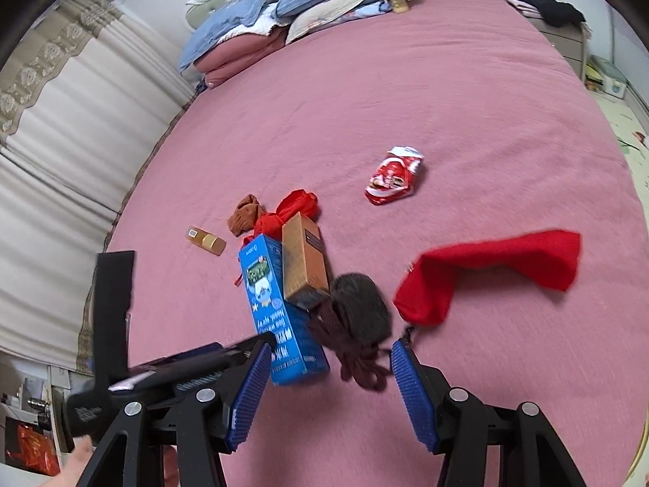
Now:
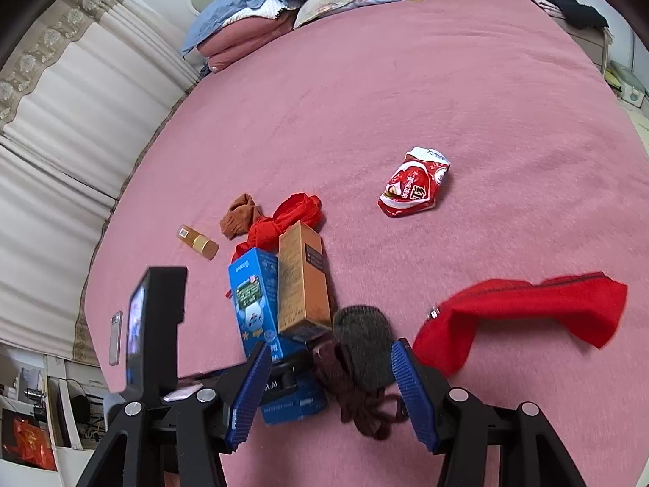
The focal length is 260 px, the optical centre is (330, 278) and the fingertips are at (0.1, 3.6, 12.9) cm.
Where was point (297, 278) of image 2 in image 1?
[299, 254]
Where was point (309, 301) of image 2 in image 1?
[310, 270]
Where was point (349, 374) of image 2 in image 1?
[345, 327]
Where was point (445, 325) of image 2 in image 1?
[418, 271]
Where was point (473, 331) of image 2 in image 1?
[451, 289]
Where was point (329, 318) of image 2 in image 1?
[327, 286]
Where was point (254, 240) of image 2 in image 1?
[260, 230]
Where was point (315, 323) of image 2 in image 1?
[315, 288]
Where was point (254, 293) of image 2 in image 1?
[263, 270]
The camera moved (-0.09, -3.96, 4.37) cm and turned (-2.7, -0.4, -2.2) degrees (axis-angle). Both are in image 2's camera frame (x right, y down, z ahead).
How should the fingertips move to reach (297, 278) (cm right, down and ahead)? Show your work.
Same point in image 1: (299, 254)
Lens distortion: small
Corrected for the turn = (299, 254) rotated by (2.7, 0.4, 2.2) degrees = (302, 240)
Shift in y = 240 - 278 = -38 px
Pixels from centre = 240 - 278 = -38 px
Depth = (focal length * move down - pixels from centre * move ahead) / shift = (260 * (-3.96) - (-38) * 4.37) / (-38) = (-1029.6 - (-166.06)) / (-38) = -863.54 / (-38) = 22.7 cm
Right of the camera = (x - centre x) * depth / focal length = (297 - 330) * 22.7 / 260 = -2.9 cm
Down from the camera = (y - centre y) * depth / focal length = (278 - 278) * 22.7 / 260 = 0.0 cm
Offset = (right, down, depth) - fingertips = (-2.9, 0.0, 22.7) - (0.1, 3.6, 12.9) = (-3.0, -3.6, 9.8) cm
Between the fingers? no
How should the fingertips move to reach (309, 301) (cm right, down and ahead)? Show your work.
Same point in image 1: (310, 270)
Lens distortion: small
Corrected for the turn = (310, 270) rotated by (2.7, 0.4, 2.2) degrees = (312, 257)
Shift in y = 257 - 301 = -44 px
Pixels from centre = 257 - 278 = -21 px
Depth = (focal length * move down - pixels from centre * move ahead) / shift = (260 * (-3.96) - (-21) * 4.37) / (-44) = (-1029.6 - (-91.77)) / (-44) = -937.83 / (-44) = 21.3 cm
Right of the camera = (x - centre x) * depth / focal length = (309 - 330) * 21.3 / 260 = -1.7 cm
Down from the camera = (y - centre y) * depth / focal length = (301 - 278) * 21.3 / 260 = 1.9 cm
Offset = (right, down, depth) - fingertips = (-1.7, 1.9, 21.3) - (0.1, 3.6, 12.9) = (-1.8, -1.7, 8.4) cm
Between the fingers? no
